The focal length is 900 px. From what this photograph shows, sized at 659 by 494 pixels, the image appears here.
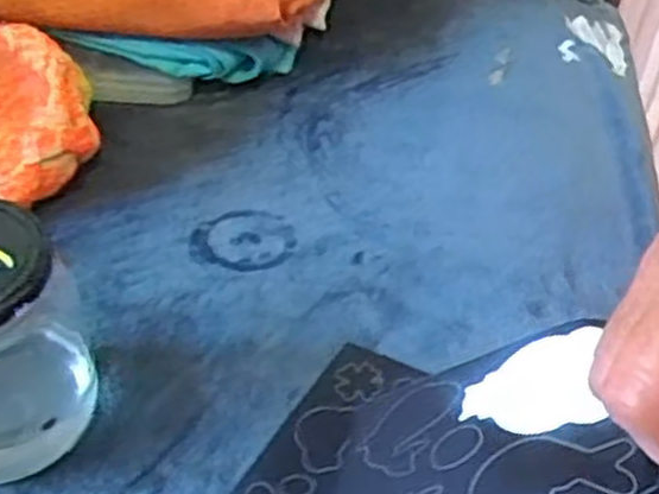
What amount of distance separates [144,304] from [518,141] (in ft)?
0.92

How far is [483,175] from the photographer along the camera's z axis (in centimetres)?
60.2

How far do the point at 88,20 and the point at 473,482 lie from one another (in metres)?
0.47

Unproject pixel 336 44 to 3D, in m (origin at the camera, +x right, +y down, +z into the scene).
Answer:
(0.007, -0.167, 0.747)

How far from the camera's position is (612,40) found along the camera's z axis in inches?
31.77

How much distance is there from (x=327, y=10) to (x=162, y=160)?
214mm

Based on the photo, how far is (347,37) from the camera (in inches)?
29.83

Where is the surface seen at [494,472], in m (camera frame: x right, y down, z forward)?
(0.056, 0.076, 0.303)

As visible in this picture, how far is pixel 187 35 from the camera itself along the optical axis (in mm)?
659

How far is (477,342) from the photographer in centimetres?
49.6

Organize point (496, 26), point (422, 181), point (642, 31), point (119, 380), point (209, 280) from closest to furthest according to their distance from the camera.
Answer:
point (119, 380) → point (209, 280) → point (422, 181) → point (496, 26) → point (642, 31)

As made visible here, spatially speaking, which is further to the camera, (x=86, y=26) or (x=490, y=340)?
(x=86, y=26)

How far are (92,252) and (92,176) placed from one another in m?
0.07

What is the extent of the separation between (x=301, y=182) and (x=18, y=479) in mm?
255

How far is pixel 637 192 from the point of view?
0.60 meters

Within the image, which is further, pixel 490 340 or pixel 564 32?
pixel 564 32

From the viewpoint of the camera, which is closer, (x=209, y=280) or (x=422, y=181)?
(x=209, y=280)

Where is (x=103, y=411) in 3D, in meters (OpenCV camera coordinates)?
(-0.107, 0.080, 0.473)

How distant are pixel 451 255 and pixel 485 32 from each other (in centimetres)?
29.4

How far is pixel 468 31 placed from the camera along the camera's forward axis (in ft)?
2.51

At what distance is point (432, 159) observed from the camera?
2.027 feet

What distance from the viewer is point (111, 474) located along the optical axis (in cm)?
44.9

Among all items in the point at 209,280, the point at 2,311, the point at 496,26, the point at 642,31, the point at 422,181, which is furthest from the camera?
the point at 642,31
